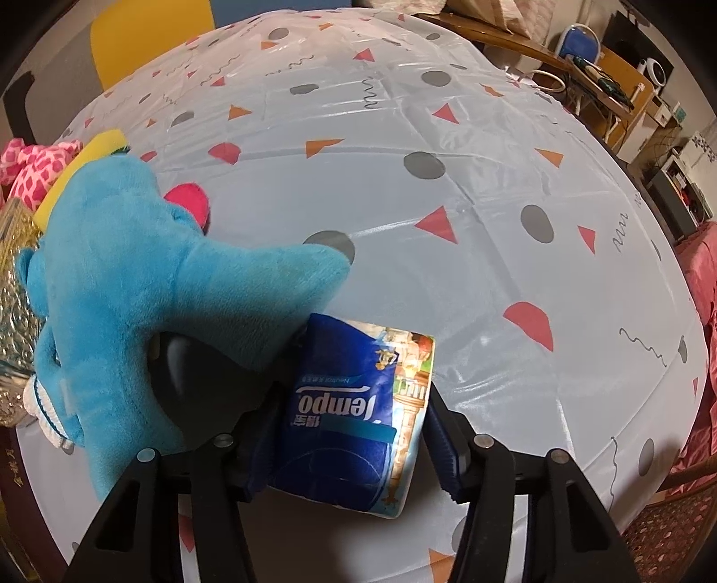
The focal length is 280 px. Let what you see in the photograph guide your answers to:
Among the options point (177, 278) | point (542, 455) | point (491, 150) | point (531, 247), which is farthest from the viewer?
point (491, 150)

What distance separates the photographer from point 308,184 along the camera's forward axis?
6.60 inches

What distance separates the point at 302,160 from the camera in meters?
0.176

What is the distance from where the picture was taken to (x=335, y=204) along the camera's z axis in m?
0.161

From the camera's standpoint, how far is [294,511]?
0.340 feet

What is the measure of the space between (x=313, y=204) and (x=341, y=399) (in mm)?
120

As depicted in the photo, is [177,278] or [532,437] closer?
[177,278]

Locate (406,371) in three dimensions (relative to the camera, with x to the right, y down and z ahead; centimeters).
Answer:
(2.1, 2.2, 10.1)

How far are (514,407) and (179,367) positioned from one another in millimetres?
181

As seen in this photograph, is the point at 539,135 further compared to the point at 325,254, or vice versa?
the point at 539,135

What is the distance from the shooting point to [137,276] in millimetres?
80

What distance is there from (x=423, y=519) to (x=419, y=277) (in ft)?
0.411

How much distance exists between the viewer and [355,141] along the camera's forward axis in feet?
0.598

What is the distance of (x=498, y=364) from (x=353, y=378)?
0.081 m

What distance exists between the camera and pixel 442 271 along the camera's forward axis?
145 mm

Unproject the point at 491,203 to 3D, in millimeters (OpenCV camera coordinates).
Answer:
(96, -76, 163)

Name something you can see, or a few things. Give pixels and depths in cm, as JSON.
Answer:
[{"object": "tissue pack", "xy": [359, 409], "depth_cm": 9.4}, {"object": "blue plush toy", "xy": [117, 279], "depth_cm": 7.5}, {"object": "tablecloth", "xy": [449, 180], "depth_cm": 16.9}]

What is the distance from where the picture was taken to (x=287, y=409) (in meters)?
0.100
